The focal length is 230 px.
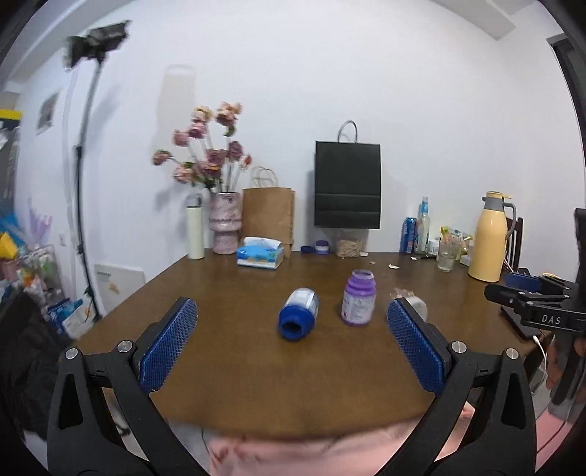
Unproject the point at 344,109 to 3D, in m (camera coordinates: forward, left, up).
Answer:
(0.858, -0.229, 0.543)

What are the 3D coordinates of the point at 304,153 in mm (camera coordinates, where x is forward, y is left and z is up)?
(893, -52, 332)

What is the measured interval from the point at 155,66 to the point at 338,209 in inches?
47.18

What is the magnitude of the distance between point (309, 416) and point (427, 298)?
0.450 meters

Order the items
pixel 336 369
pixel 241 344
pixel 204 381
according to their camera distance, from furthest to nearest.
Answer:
pixel 241 344
pixel 336 369
pixel 204 381

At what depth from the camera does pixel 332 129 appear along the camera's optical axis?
0.875m

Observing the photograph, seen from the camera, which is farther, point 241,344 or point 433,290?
point 433,290

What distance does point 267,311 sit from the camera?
0.455 m

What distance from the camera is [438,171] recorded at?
90.9 centimetres

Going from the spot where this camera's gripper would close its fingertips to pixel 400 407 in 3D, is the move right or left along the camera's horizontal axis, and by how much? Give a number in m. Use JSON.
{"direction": "right", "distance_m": 0.137}

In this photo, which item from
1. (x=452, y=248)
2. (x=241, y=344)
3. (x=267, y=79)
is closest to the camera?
(x=241, y=344)

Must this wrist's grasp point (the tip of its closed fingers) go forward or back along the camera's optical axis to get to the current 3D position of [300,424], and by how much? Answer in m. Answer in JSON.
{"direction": "forward", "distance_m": 0.056}

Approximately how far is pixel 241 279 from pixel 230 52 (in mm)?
1021

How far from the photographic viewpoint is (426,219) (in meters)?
0.907

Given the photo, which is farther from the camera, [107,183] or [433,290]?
[107,183]

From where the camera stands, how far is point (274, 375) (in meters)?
0.270

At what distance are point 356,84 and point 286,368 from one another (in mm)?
1077

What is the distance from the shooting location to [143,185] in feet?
2.952

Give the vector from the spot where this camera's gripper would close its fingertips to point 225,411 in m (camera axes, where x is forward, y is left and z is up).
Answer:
(0.068, 0.078, -0.176)

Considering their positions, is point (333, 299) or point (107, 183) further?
point (107, 183)

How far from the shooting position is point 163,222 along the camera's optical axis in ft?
3.070

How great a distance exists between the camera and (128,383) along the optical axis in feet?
0.144

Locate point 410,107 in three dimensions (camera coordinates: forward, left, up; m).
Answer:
(0.852, -0.570, 0.606)

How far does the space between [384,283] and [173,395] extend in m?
0.592

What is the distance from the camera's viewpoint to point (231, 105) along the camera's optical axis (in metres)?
0.582

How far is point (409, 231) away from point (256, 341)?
84.6 centimetres

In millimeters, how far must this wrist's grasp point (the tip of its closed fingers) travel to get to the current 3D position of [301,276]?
540
